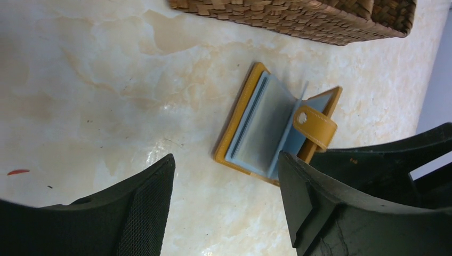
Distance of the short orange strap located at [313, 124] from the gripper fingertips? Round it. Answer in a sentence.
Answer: The gap from the gripper tips to the short orange strap located at [313, 124] is around 0.08 m.
